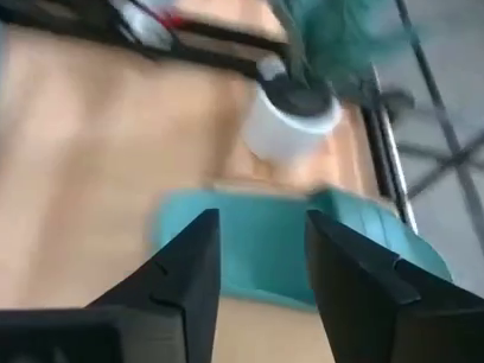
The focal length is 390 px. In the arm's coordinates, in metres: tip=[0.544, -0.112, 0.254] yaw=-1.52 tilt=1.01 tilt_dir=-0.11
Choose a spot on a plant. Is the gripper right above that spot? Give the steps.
Plant: pixel (323, 12)
Going straight down, the gripper lands at: (166, 361)
Error right in the image ≈ 0.079 m
Error up in the image ≈ 0.230 m
Image right, in the arm's axes = (cos(yaw), sin(yaw)) = (cos(-1.52), sin(-1.52)) = (0.051, -0.999)
Image up, in the arm's axes = (-sin(yaw), cos(yaw)) = (0.999, 0.051)
Move = error right × image right + error up × image up = 0.079 × (0.051, -0.999) + 0.230 × (0.999, 0.051) = (0.234, -0.067) m
New position = tip + move = (0.544, -0.112) + (0.234, -0.067) = (0.778, -0.179) m
Distance to move = √(0.234² + (-0.067)²) = 0.243 m
Lined up (within 0.02 m)? 0.243 ≥ 0.02, so no
